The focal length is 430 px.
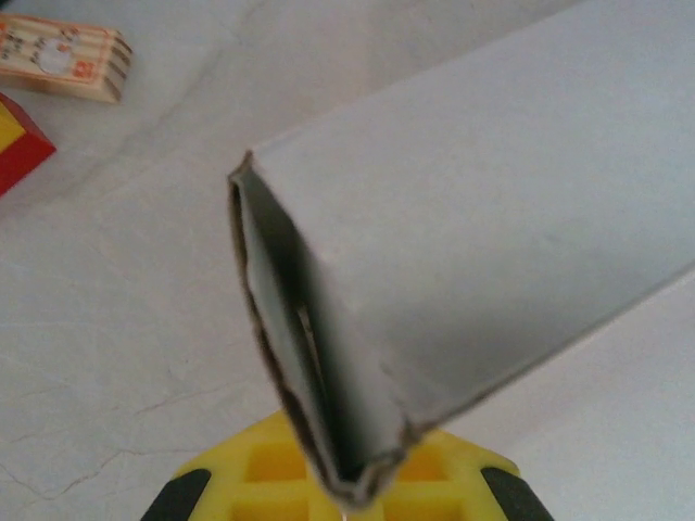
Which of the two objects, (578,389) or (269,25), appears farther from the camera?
(269,25)

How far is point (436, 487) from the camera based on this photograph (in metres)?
0.06

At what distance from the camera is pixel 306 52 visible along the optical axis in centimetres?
19.9

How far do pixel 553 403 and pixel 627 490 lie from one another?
0.04 meters

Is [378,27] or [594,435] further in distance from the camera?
[378,27]

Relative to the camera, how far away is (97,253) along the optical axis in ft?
0.62

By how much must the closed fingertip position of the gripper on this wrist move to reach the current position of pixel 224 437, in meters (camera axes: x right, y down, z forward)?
(-0.049, 0.038, 0.082)

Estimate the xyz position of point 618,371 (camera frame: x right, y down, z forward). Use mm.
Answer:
(115, 46, 175)

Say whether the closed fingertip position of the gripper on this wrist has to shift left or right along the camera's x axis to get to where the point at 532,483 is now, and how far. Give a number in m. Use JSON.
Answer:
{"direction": "right", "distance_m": 0.076}

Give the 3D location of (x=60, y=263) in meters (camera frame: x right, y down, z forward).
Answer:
(-0.125, 0.001, 0.188)

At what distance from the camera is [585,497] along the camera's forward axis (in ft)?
0.55

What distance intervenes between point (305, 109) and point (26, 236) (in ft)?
0.45

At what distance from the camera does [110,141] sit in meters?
0.20

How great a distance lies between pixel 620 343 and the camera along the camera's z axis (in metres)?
0.18

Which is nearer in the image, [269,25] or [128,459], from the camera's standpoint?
[128,459]

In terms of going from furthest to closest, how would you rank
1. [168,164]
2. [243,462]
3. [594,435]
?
1. [168,164]
2. [594,435]
3. [243,462]

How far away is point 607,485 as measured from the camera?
0.17 m

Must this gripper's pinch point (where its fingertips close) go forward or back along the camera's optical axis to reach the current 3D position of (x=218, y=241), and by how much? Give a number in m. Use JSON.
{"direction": "forward", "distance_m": 0.095}

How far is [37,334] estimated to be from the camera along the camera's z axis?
0.18m

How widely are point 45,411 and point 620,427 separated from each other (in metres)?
0.24

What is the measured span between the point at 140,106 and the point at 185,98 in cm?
2.1

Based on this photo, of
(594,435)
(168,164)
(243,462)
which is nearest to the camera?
(243,462)

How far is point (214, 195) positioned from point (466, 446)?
0.15 m

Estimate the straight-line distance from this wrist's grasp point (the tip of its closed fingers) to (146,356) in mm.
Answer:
122

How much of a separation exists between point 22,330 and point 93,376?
39 mm

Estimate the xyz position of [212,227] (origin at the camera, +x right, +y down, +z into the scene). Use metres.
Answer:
(-0.057, -0.015, 0.188)

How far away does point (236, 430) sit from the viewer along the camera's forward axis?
17.6 cm
